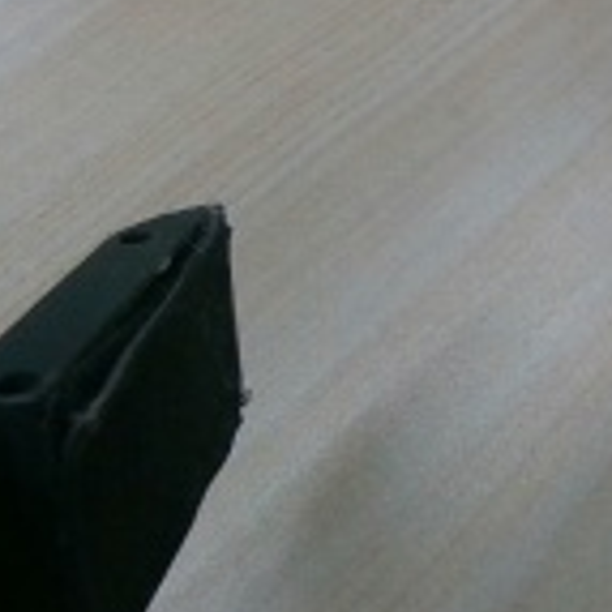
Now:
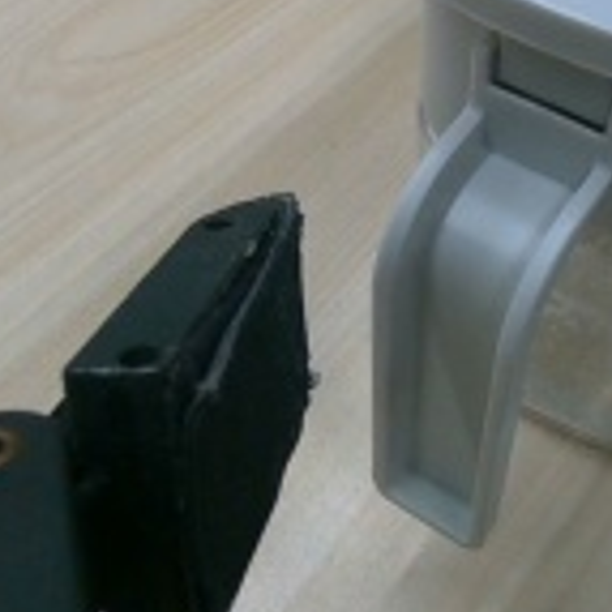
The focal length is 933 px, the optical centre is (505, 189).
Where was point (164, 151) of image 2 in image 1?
out of view
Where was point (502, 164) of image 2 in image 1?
out of view
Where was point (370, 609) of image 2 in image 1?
out of view
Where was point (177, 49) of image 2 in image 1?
out of view
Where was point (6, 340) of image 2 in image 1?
out of view
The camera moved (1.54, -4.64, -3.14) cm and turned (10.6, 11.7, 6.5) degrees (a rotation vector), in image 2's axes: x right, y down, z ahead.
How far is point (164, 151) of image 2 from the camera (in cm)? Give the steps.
Same point in image 1: out of view, so can't triangulate
Estimated depth ≈ 23.7 cm
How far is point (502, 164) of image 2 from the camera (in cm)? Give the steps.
Same point in image 1: out of view, so can't triangulate
Estimated depth ≈ 12.3 cm
